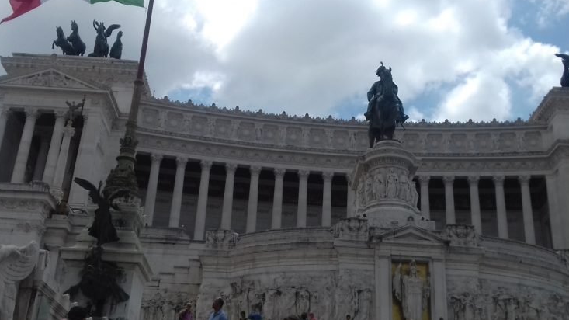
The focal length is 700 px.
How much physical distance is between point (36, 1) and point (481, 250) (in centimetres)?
2145

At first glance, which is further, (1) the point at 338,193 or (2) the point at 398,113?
(1) the point at 338,193

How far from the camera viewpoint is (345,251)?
3148 cm

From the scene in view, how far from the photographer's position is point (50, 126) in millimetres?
64526

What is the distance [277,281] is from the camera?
104 ft

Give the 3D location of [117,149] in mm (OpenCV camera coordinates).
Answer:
(-15089, -959, 63939)

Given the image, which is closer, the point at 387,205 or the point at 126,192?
the point at 126,192

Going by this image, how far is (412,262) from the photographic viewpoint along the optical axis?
3097 centimetres

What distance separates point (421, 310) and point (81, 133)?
40208 mm

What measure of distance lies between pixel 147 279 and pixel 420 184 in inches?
2061

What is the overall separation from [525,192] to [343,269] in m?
40.7

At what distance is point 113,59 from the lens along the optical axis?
68.5 metres

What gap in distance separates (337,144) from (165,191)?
59.9 ft

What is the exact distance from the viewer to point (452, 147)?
230 feet

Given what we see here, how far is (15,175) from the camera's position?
57.8m

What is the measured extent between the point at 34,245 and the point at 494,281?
952 inches

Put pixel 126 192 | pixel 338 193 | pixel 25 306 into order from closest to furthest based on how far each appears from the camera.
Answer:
pixel 25 306, pixel 126 192, pixel 338 193

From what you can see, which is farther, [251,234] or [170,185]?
[170,185]

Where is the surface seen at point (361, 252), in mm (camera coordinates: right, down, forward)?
(3474, 4154, 31461)

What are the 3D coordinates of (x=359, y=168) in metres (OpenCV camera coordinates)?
(4.15, 0.46, 38.71)

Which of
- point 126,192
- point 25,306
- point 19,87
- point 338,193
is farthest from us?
point 338,193

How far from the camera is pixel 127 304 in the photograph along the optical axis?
16620 mm

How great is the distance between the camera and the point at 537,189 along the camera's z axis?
7026 cm
